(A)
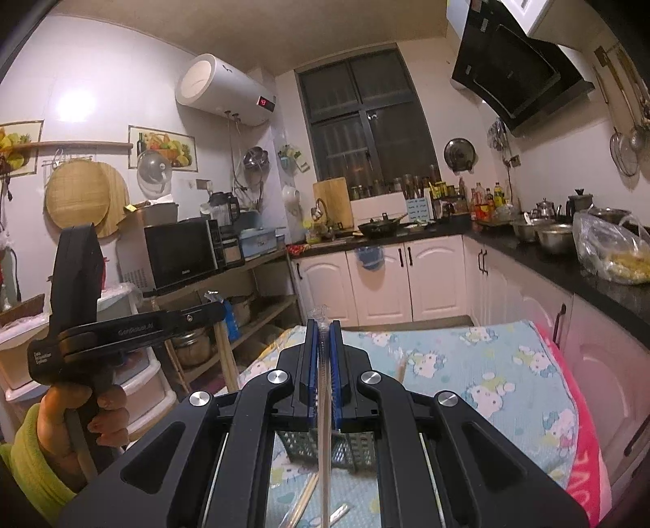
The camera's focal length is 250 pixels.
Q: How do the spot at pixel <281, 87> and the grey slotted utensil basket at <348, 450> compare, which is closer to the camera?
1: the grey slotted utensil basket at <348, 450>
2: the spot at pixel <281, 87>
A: 1
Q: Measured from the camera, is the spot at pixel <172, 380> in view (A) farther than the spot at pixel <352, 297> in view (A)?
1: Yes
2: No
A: 2
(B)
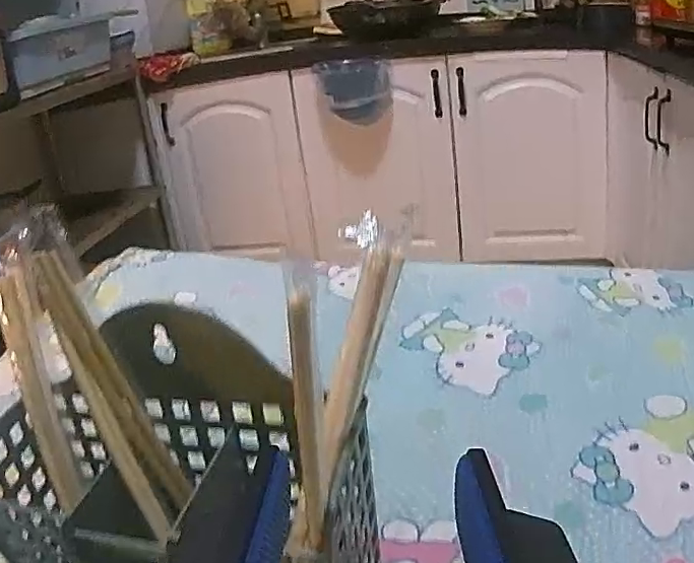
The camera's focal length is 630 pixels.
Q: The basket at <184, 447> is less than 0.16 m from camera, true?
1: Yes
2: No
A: 2
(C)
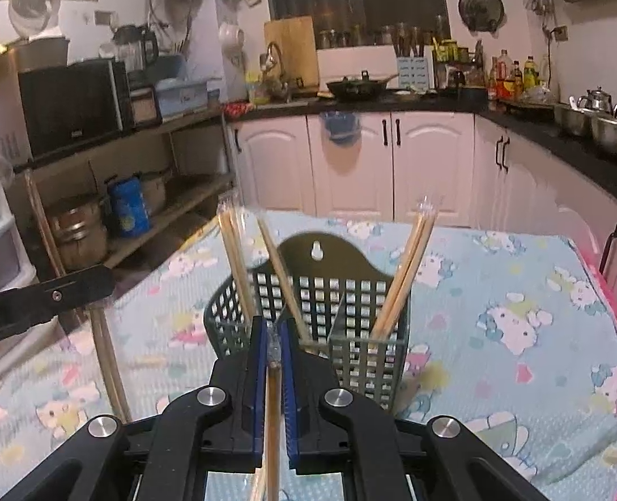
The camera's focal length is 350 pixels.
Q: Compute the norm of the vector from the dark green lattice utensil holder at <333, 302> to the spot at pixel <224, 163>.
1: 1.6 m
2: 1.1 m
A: 1
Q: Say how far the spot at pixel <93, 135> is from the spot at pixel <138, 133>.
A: 0.2 m
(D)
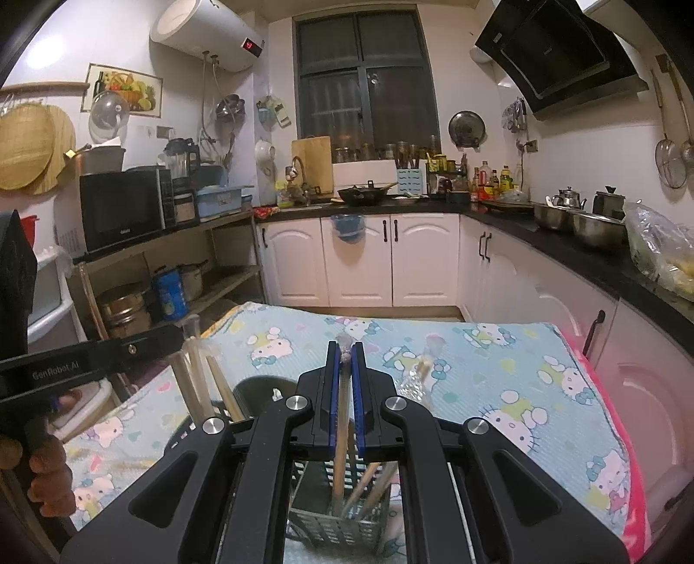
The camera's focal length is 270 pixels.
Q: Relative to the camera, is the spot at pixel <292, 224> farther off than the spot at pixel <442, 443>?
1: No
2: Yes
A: 2
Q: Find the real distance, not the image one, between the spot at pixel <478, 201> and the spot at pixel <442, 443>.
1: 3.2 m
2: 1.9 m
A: 2
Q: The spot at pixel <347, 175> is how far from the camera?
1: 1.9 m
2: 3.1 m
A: 1
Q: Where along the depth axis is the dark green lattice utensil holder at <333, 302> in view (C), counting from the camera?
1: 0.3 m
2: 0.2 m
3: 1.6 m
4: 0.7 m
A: 1
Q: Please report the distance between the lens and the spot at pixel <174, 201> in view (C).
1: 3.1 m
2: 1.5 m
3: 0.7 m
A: 2
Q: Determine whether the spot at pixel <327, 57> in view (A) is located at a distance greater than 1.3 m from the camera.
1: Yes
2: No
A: 1
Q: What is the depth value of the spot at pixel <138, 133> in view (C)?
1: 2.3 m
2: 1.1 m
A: 2
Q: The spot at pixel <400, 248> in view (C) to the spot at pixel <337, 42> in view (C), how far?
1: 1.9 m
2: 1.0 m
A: 1
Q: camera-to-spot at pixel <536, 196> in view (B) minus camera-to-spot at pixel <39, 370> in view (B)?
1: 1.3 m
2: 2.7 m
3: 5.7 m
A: 1
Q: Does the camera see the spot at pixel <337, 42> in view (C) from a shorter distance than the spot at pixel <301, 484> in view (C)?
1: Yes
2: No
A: 2
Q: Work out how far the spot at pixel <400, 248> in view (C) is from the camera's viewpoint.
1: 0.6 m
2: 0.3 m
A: 1
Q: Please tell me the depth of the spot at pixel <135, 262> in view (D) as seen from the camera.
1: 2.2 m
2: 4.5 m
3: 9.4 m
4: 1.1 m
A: 4
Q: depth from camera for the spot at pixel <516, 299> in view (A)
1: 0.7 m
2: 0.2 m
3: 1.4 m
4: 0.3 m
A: 1
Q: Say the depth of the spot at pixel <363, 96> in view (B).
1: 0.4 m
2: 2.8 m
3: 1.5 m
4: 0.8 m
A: 3
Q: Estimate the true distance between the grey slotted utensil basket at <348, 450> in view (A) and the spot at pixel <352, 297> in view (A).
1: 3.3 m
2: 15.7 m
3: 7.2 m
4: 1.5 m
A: 4
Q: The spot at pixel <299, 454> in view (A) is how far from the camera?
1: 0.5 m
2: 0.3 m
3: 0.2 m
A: 2
